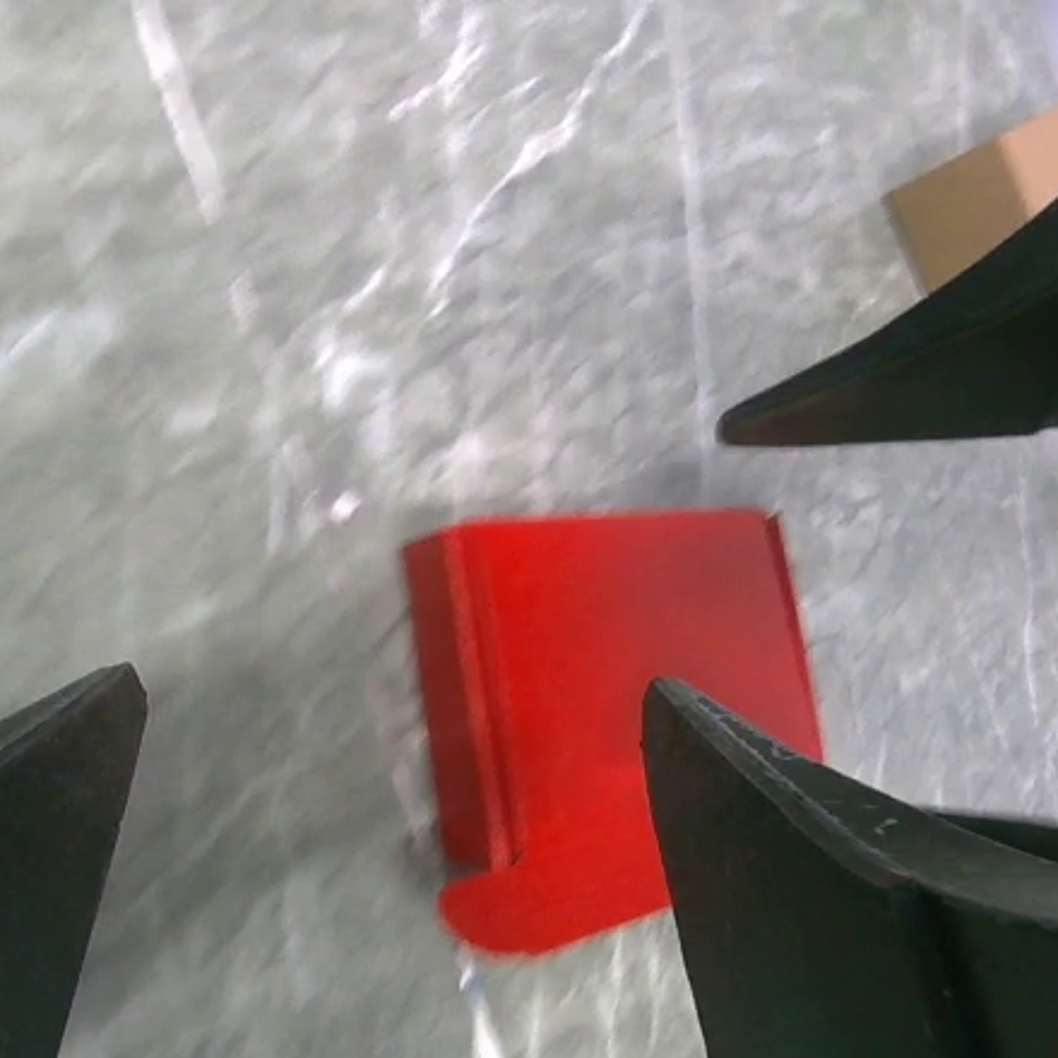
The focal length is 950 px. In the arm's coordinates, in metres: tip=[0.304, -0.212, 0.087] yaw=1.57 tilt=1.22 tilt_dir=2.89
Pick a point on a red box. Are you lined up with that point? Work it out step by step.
Red box: at (549, 619)
Going straight down, the gripper lands at: (211, 731)
Gap right in the image ≈ 0.075 m
Gap up in the image ≈ 0.032 m
Image right, in the arm's axes = (cos(yaw), sin(yaw)) = (cos(1.57), sin(1.57)) = (0.001, 1.000)
Image up, in the arm's axes = (-sin(yaw), cos(yaw)) = (-1.000, 0.001)
Move = gap right × image right + gap up × image up = 0.075 × (0.001, 1.000) + 0.032 × (-1.000, 0.001) = (-0.032, 0.075) m
Goal = tip + move = (0.304, -0.212) + (-0.032, 0.075) = (0.272, -0.137) m
Distance to move = √((-0.032)² + 0.075²) = 0.082 m
Lined up (within 0.02 m)? 0.082 ≥ 0.02, so no
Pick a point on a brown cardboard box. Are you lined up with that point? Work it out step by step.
Brown cardboard box: at (970, 203)
Going straight down, the gripper lands at: (211, 731)
Gap right in the image ≈ 0.302 m
Gap up in the image ≈ 0.242 m
Image right, in the arm's axes = (cos(yaw), sin(yaw)) = (cos(1.57), sin(1.57)) = (0.001, 1.000)
Image up, in the arm's axes = (-sin(yaw), cos(yaw)) = (-1.000, 0.001)
Move = gap right × image right + gap up × image up = 0.302 × (0.001, 1.000) + 0.242 × (-1.000, 0.001) = (-0.242, 0.302) m
Goal = tip + move = (0.304, -0.212) + (-0.242, 0.302) = (0.062, 0.090) m
Distance to move = √((-0.242)² + 0.302²) = 0.387 m
Lined up (within 0.02 m)? 0.387 ≥ 0.02, so no
